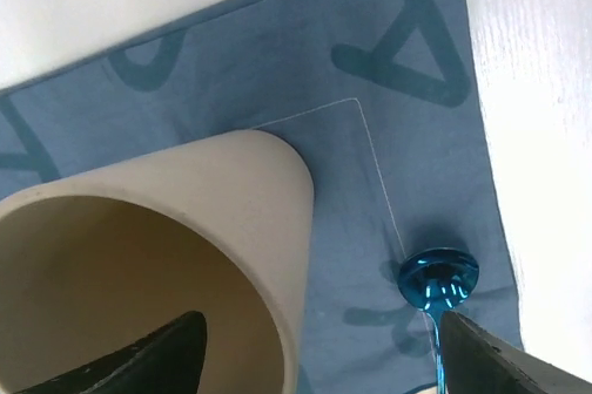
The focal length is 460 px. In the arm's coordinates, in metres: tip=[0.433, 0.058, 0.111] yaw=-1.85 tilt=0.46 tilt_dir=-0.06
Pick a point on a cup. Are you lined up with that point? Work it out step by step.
Cup: pixel (82, 263)
Where the gripper would land: (342, 223)
Gap right in the image ≈ -0.079 m
Gap up in the image ≈ 0.015 m (measured parallel to the ground, though from here the point appears below the landing spot)
Image right, in the arm's axes = (cos(yaw), sin(yaw)) = (cos(-1.85), sin(-1.85)) = (-0.276, -0.961)
Image up, in the arm's axes = (-sin(yaw), cos(yaw)) = (0.961, -0.276)
Move = gap right * image right + gap up * image up = -0.079 * (-0.276, -0.961) + 0.015 * (0.961, -0.276) = (0.036, 0.072) m
Target = tip + move = (0.433, 0.058) + (0.036, 0.072) = (0.469, 0.130) m
Distance to move = sqrt(0.036^2 + 0.072^2) = 0.080 m
Lined up (within 0.02 m)? 0.080 >= 0.02, so no
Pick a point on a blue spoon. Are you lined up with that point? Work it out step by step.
Blue spoon: pixel (438, 278)
Where the gripper would land: (342, 223)
Gap right in the image ≈ 0.047 m
Gap up in the image ≈ -0.018 m
Image right, in the arm's axes = (cos(yaw), sin(yaw)) = (cos(-1.85), sin(-1.85)) = (-0.276, -0.961)
Image up, in the arm's axes = (-sin(yaw), cos(yaw)) = (0.961, -0.276)
Move = gap right * image right + gap up * image up = 0.047 * (-0.276, -0.961) + (-0.018) * (0.961, -0.276) = (-0.030, -0.040) m
Target = tip + move = (0.433, 0.058) + (-0.030, -0.040) = (0.403, 0.018) m
Distance to move = sqrt((-0.030)^2 + (-0.040)^2) = 0.050 m
Lined up (within 0.02 m)? 0.050 >= 0.02, so no
